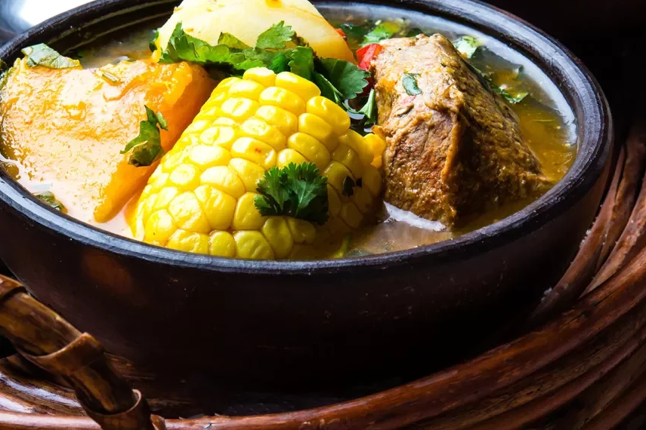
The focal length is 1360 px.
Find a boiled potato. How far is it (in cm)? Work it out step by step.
Location: (252, 19)
Opposite edges: (173, 12), (344, 38)
Span in pixels = sqrt((344 - 173)^2 + (38 - 12)^2) = 173 px
True span ≈ 5.2 cm
Depth = focal length * true span / span in pixels = 1360 * 5.2 / 173 = 40.9 cm
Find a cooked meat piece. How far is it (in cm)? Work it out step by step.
Location: (448, 136)
Opposite edges: (387, 40), (493, 207)
Span in pixels = sqrt((493 - 387)^2 + (207 - 40)^2) = 198 px
True span ≈ 5.4 cm
Depth = focal length * true span / span in pixels = 1360 * 5.4 / 198 = 37.1 cm
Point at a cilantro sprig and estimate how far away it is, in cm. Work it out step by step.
Location: (270, 57)
Opposite edges: (168, 41), (368, 78)
Span in pixels = sqrt((368 - 168)^2 + (78 - 41)^2) = 203 px
True span ≈ 5.9 cm
Depth = focal length * true span / span in pixels = 1360 * 5.9 / 203 = 39.5 cm
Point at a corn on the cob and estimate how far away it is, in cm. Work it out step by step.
Location: (242, 158)
Opposite edges: (128, 218), (375, 135)
Span in pixels = sqrt((375 - 128)^2 + (218 - 135)^2) = 261 px
True span ≈ 6.9 cm
Depth = focal length * true span / span in pixels = 1360 * 6.9 / 261 = 36.0 cm
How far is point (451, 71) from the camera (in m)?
0.38
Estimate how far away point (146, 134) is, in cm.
37.2
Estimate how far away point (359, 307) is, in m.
0.33
